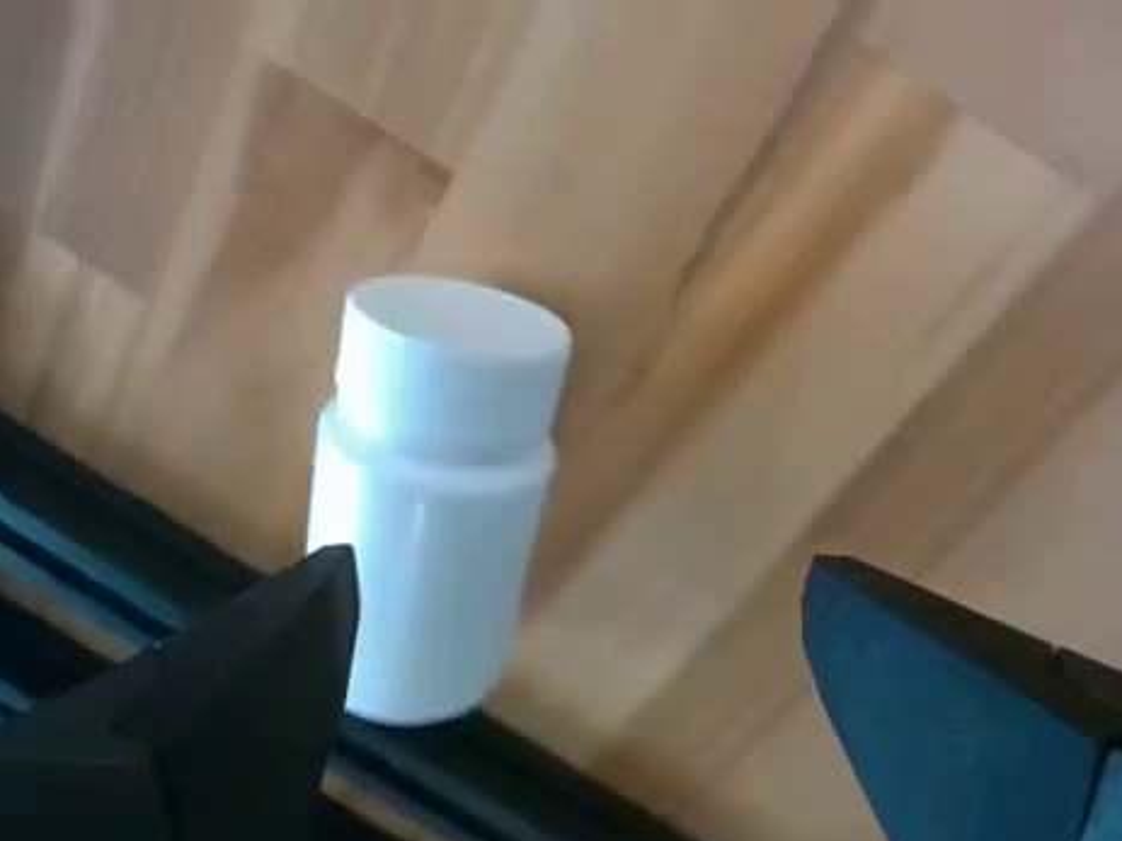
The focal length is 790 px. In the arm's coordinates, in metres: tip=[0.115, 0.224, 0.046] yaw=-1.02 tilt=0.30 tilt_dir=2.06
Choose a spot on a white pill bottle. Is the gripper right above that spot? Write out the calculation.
White pill bottle: pixel (432, 495)
Where the gripper would land: (631, 468)
Offset right in the image ≈ -0.024 m
Offset up in the image ≈ 0.008 m (measured in the arm's xy plane; from this camera angle, the point appears below the landing spot)
Image right, in the arm's axes = (cos(yaw), sin(yaw)) = (cos(-1.02), sin(-1.02)) = (0.523, -0.852)
Image up, in the arm's axes = (-sin(yaw), cos(yaw)) = (0.852, 0.523)
Move = offset right × image right + offset up × image up = -0.024 × (0.523, -0.852) + 0.008 × (0.852, 0.523) = (-0.006, 0.025) m
Goal = tip + move = (0.115, 0.224) + (-0.006, 0.025) = (0.109, 0.249) m
Distance to move = √((-0.006)² + 0.025²) = 0.026 m
Lined up (within 0.02 m)? 0.026 ≥ 0.02, so no
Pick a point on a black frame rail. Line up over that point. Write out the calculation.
Black frame rail: pixel (15, 524)
Where the gripper would land: (631, 468)
Offset right in the image ≈ -0.128 m
Offset up in the image ≈ -0.017 m
Image right, in the arm's axes = (cos(yaw), sin(yaw)) = (cos(-1.02), sin(-1.02)) = (0.523, -0.852)
Image up, in the arm's axes = (-sin(yaw), cos(yaw)) = (0.852, 0.523)
Move = offset right × image right + offset up × image up = -0.128 × (0.523, -0.852) + (-0.017) × (0.852, 0.523) = (-0.081, 0.100) m
Goal = tip + move = (0.115, 0.224) + (-0.081, 0.100) = (0.034, 0.324) m
Distance to move = √((-0.081)² + 0.100²) = 0.129 m
Lined up to begin with (within 0.02 m)? 0.129 ≥ 0.02, so no
